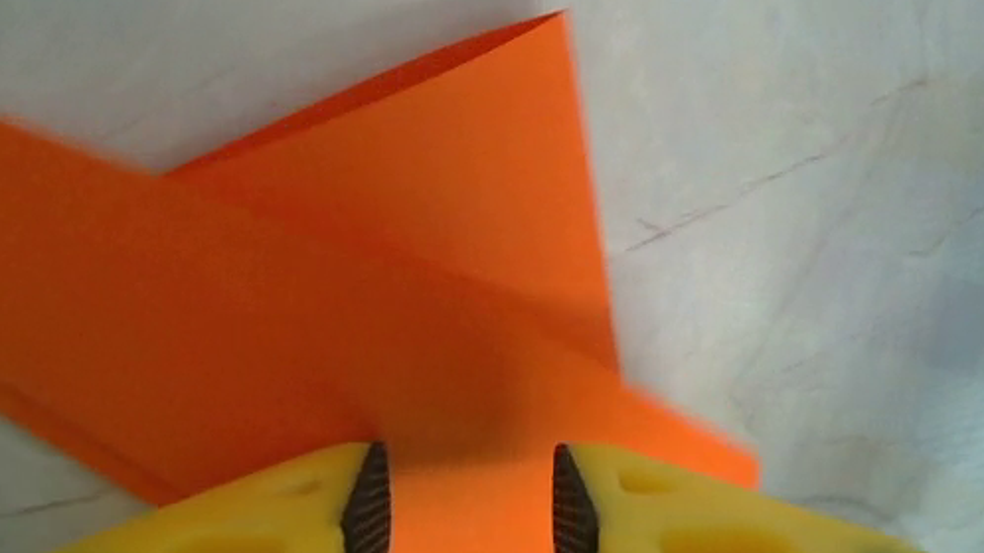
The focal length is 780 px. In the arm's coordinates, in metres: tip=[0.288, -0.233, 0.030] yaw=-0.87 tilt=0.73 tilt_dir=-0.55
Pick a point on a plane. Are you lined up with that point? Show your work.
Plane: at (336, 287)
Spot straight below the gripper: (439, 462)
Error right in the picture: about -0.014 m
Error up in the picture: about 0.027 m
Picture right, in the arm's axes = (cos(yaw), sin(yaw)) = (cos(-0.87), sin(-0.87)) = (0.645, -0.764)
Picture up, in the arm's axes = (-sin(yaw), cos(yaw)) = (0.764, 0.645)
Move = error right * picture right + error up * picture up = -0.014 * (0.645, -0.764) + 0.027 * (0.764, 0.645) = (0.012, 0.028) m
Target = tip + move = (0.288, -0.233) + (0.012, 0.028) = (0.300, -0.205) m
Distance to move = sqrt(0.012^2 + 0.028^2) = 0.030 m
Lined up (within 0.02 m)? 0.030 >= 0.02, so no
